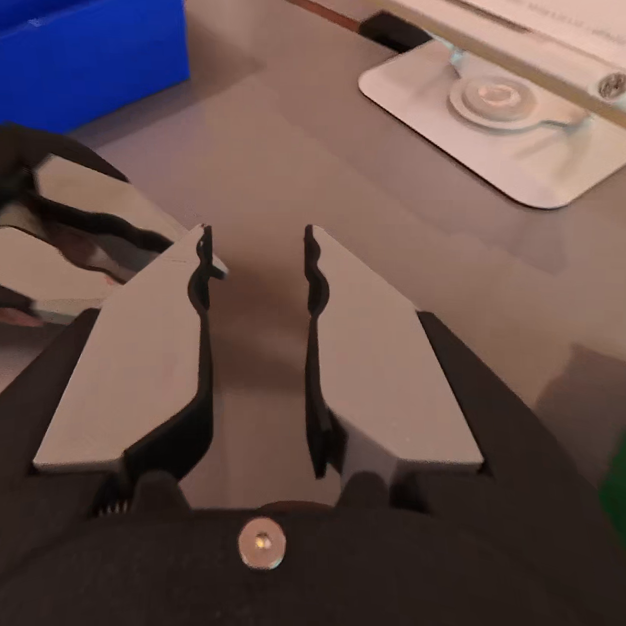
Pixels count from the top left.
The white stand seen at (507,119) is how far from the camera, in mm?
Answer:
The camera is 367 mm from the white stand seen at (507,119).
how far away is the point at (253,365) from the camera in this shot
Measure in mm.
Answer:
258 mm.
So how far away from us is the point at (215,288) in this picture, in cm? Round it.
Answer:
28 cm.
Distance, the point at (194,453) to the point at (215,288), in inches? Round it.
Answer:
Straight line: 9 in.
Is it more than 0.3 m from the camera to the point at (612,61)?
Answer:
No
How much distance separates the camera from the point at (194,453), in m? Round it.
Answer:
About 0.07 m from the camera.
